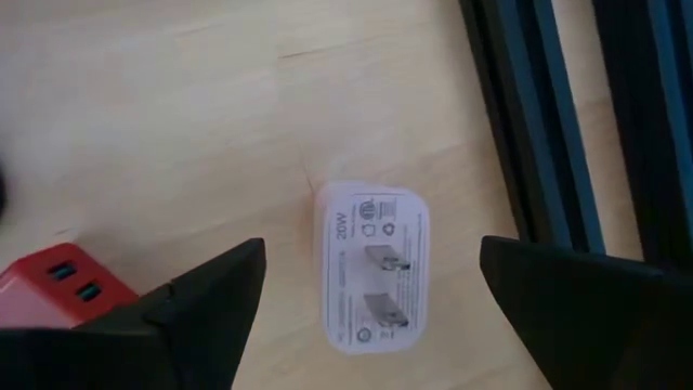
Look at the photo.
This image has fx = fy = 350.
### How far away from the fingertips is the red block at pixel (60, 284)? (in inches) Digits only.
3.6

